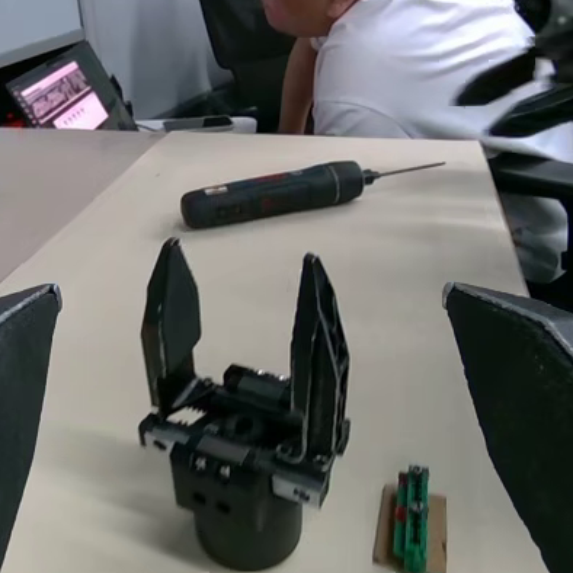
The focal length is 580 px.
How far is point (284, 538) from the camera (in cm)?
23.0
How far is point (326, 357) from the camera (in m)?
0.189
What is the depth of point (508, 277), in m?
0.418
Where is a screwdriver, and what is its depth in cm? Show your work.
Location: (336, 182)
Endpoints: (310, 168), (317, 208)
Apparent size = sqrt((317 - 310)**2 + (208 - 168)**2) = 41 px
Physical size ~ 3.7 cm
Distance from the camera = focal length * physical size / apparent size = 580 * 3.7 / 41 = 52.3 cm
